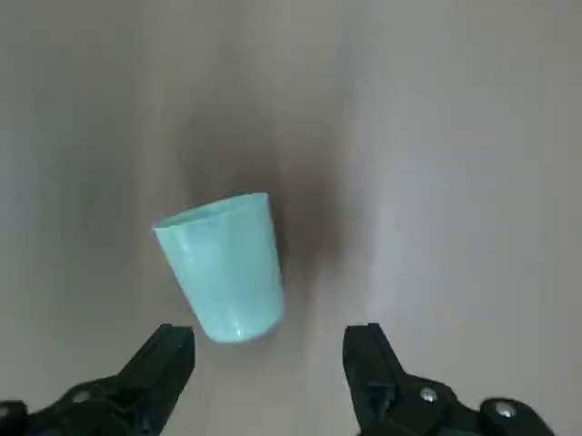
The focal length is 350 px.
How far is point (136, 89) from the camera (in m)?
0.260
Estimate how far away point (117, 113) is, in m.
0.263
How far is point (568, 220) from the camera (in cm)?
24.2
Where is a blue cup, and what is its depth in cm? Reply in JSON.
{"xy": [219, 247], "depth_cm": 20.4}
